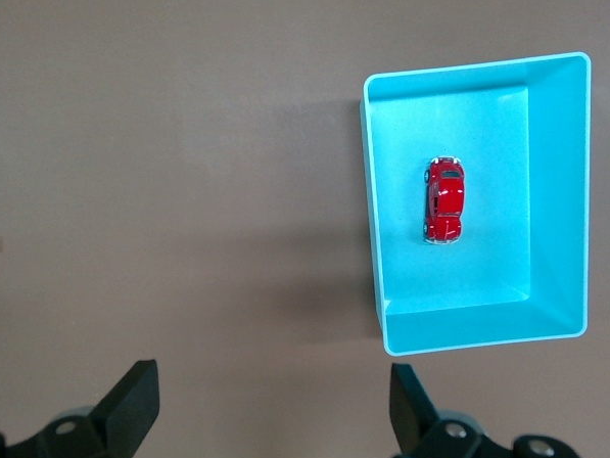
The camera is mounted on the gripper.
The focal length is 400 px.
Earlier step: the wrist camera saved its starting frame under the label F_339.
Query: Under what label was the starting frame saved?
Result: F_339
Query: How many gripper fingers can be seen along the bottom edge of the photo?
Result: Two fingers
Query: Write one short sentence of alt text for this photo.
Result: A small red toy car sits in a bright blue tray on a plain brownish surface, with black gripper fingers below.
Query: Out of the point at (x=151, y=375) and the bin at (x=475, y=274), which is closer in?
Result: point at (x=151, y=375)
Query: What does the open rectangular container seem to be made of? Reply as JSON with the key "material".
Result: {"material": "plastic"}
